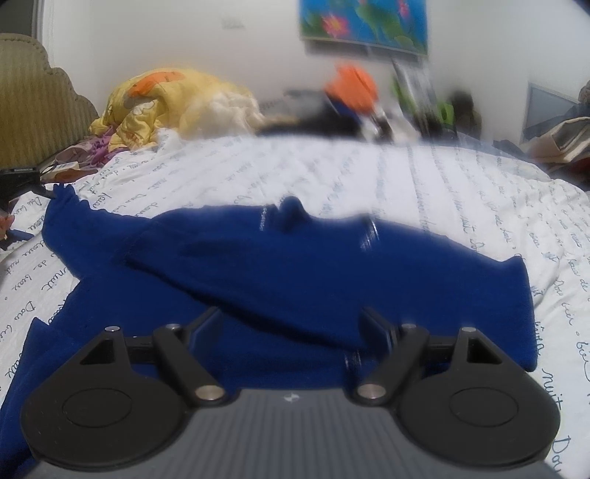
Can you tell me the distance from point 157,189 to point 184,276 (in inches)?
11.77

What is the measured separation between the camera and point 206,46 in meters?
1.67

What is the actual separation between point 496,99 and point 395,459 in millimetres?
2947

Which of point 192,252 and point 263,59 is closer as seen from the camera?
point 192,252

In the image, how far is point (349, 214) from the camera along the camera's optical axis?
1.183 feet

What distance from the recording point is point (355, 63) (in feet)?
6.40

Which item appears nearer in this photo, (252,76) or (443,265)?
(443,265)

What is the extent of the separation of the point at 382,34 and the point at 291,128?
6.535 feet

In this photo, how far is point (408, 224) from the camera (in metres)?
0.34

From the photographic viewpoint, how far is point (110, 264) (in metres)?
0.28

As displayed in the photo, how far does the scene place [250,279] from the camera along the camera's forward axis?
0.23m

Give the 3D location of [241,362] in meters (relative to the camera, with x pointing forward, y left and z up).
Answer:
(0.181, 0.036, -0.081)

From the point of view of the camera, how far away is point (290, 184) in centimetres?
44.8

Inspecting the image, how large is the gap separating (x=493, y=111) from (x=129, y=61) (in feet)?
10.67

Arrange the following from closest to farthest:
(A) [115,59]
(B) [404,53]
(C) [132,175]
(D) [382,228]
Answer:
1. (D) [382,228]
2. (C) [132,175]
3. (A) [115,59]
4. (B) [404,53]

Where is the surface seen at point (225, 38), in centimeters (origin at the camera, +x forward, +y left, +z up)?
(166.2, 52.8, 164.6)

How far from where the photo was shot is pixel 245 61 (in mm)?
1813

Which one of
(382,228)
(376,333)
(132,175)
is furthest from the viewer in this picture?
(132,175)

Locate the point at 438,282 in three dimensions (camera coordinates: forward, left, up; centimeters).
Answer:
(23.8, -14.1, -3.3)

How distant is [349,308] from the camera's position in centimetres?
21.5

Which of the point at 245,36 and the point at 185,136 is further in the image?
the point at 245,36

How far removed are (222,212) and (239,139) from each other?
45.7 cm

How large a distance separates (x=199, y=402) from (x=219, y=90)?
99.1 cm
